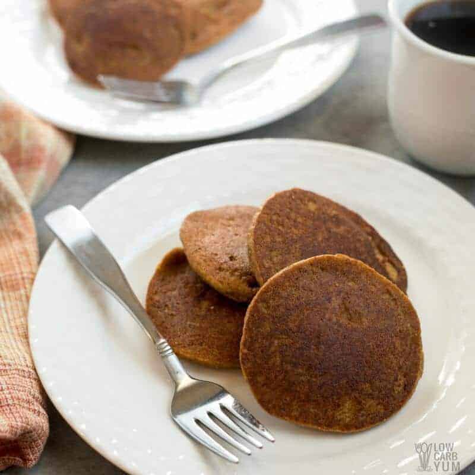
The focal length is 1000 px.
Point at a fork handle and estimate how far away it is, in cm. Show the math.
Position in the image: (295, 42)
Endpoints: (199, 85), (379, 15)
Span in the image = sqrt((379 - 199)^2 + (85 - 15)^2) = 193 px
Actual span: about 12.1 cm
Distance = focal length * actual span / span in the image = 1000 * 12.1 / 193 = 62.7 cm
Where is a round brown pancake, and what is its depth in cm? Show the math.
Position in the image: (331, 345)
Endpoints: (246, 317), (420, 374)
Span in the image = sqrt((420 - 246)^2 + (374 - 317)^2) = 183 px
Actual span: about 7.7 cm
Distance = focal length * actual span / span in the image = 1000 * 7.7 / 183 = 42.1 cm
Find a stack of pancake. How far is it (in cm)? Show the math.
Position in the image: (294, 310)
Endpoints: (180, 236), (417, 379)
Span in the image = sqrt((417 - 180)^2 + (379 - 236)^2) = 277 px
Actual span: about 11.9 cm
Distance = focal length * actual span / span in the image = 1000 * 11.9 / 277 = 43.0 cm
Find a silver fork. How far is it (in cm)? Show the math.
Position in the image: (198, 89)
Endpoints: (114, 94), (383, 18)
Span in the image = sqrt((383 - 114)^2 + (94 - 18)^2) = 280 px
Actual span: about 17.1 cm
Distance = focal length * actual span / span in the image = 1000 * 17.1 / 280 = 61.1 cm
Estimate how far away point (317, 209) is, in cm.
47.1
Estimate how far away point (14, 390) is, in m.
0.438
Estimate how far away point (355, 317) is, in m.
0.422
